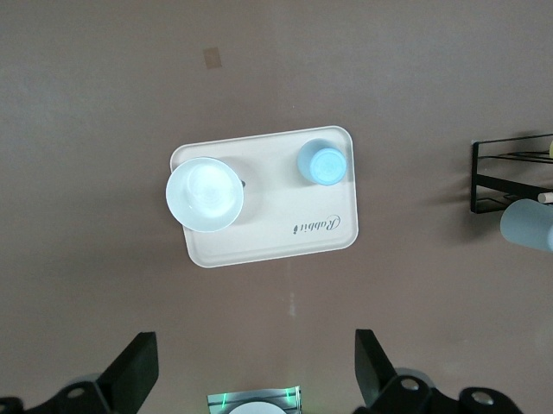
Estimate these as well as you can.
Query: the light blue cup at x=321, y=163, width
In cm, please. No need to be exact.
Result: 6cm
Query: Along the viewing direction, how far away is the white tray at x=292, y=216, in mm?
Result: 599mm
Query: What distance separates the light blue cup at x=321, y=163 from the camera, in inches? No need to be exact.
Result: 19in
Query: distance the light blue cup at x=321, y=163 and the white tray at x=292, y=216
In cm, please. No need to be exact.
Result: 14cm
